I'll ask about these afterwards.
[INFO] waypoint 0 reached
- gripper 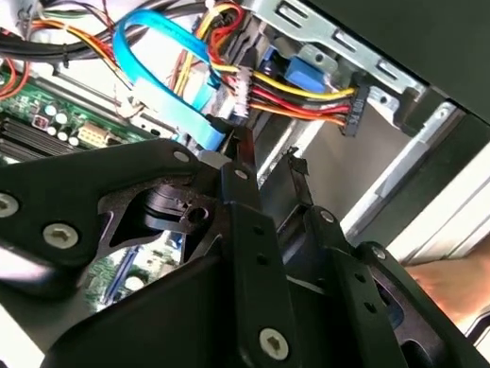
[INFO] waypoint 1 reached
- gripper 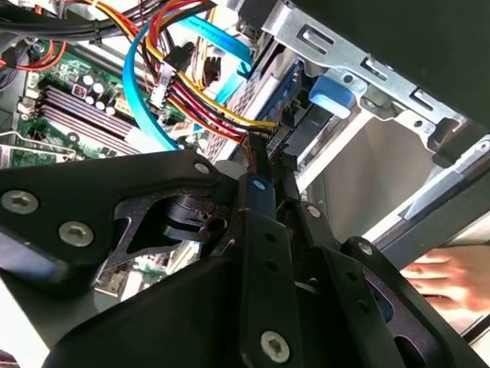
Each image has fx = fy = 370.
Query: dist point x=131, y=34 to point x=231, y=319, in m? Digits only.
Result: 0.200
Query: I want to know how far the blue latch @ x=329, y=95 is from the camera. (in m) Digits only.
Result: 0.143
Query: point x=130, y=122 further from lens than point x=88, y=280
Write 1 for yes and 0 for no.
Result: 1
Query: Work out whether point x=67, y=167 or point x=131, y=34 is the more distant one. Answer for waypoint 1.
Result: point x=131, y=34
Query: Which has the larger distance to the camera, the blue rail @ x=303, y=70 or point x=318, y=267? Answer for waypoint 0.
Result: blue rail @ x=303, y=70
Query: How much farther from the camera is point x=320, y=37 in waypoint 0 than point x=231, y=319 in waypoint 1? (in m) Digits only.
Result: 0.072
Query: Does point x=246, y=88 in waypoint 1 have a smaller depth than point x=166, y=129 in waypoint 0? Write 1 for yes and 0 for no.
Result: 1
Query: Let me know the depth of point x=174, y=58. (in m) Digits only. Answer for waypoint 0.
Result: 0.300
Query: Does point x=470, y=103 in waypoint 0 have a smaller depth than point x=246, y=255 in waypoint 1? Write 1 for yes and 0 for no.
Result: 0
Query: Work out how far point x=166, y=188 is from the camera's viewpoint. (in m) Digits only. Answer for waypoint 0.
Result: 0.102
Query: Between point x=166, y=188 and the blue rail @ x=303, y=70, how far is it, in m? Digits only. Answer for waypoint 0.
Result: 0.087
